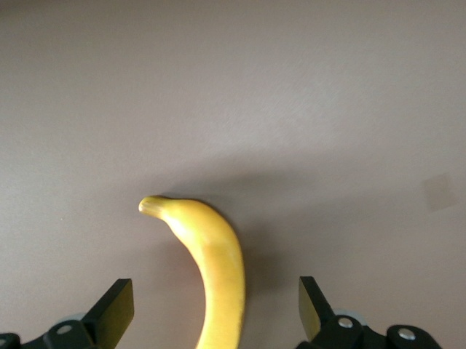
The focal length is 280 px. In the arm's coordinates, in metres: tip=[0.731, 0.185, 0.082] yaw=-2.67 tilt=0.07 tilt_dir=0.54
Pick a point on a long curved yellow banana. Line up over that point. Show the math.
Long curved yellow banana: at (202, 230)
Where the gripper would land: (228, 245)
Gap right in the picture ~ -0.021 m
Gap up in the picture ~ 0.013 m
Picture right, in the arm's axes = (cos(yaw), sin(yaw)) = (cos(-2.67), sin(-2.67)) = (-0.891, -0.454)
Picture up, in the arm's axes = (-sin(yaw), cos(yaw)) = (0.454, -0.891)
Move = gap right * picture right + gap up * picture up = -0.021 * (-0.891, -0.454) + 0.013 * (0.454, -0.891) = (0.025, -0.002) m
New position = tip + move = (0.731, 0.185) + (0.025, -0.002) = (0.756, 0.183) m
Length of the move = sqrt(0.025**2 + (-0.002)**2) = 0.025 m
Lined up already (within 0.02 m)? 0.025 >= 0.02, so no
